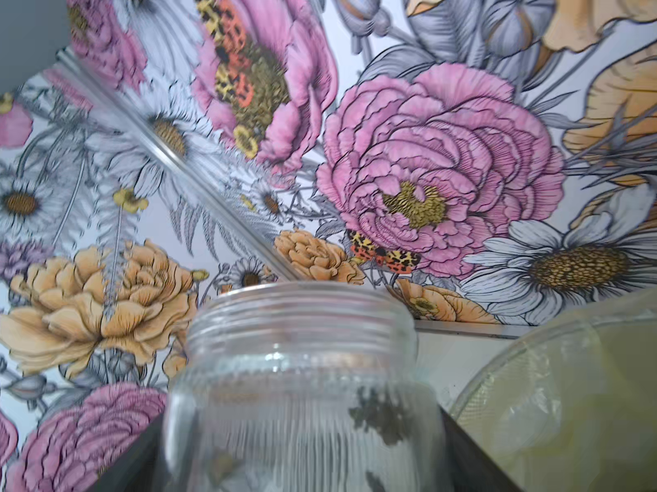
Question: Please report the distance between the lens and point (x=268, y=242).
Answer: 781 millimeters

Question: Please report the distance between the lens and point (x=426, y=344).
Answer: 635 millimeters

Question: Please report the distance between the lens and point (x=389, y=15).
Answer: 306 millimeters

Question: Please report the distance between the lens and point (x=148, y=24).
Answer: 448 millimeters

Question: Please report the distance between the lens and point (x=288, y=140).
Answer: 488 millimeters

